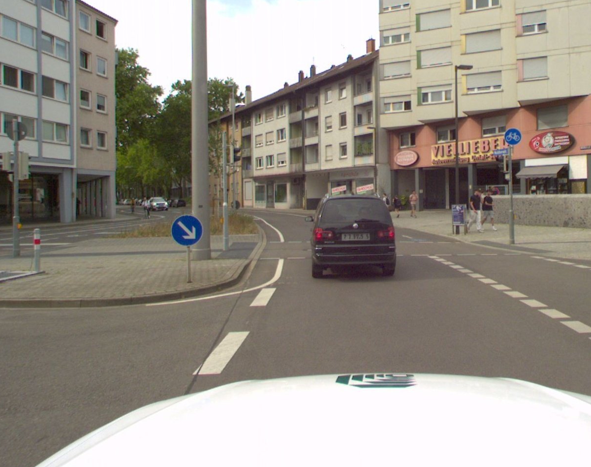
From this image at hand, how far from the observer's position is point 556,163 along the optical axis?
87.5 feet

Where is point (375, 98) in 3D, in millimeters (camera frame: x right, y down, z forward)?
(7004, -11423, 39616)

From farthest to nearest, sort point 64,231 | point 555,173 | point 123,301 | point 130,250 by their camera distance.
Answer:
point 64,231 > point 555,173 > point 130,250 > point 123,301

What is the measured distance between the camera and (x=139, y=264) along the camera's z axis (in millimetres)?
13119

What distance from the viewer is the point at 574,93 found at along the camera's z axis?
24.8 metres

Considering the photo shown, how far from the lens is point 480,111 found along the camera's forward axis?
100 ft

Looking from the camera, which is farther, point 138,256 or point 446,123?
point 446,123

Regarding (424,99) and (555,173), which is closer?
(555,173)

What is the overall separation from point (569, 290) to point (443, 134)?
29867 mm

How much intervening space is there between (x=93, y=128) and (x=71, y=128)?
2763 mm

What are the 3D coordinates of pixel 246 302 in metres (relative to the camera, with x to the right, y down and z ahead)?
(-0.72, 1.08, 8.07)

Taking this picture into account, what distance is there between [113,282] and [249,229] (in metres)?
11.6

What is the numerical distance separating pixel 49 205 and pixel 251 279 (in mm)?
36567

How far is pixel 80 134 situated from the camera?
1464 inches

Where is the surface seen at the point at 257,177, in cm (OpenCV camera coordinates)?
(-435, -716, 6178)

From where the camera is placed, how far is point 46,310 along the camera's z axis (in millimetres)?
8581

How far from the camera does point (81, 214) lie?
193ft

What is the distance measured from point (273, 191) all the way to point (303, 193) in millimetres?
9434

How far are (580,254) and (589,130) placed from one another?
16202mm

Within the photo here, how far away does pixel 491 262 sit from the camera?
1149 centimetres

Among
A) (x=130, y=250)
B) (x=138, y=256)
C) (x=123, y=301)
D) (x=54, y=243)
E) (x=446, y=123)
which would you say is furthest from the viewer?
(x=446, y=123)

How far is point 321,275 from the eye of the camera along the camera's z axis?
950cm

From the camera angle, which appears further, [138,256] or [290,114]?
[290,114]
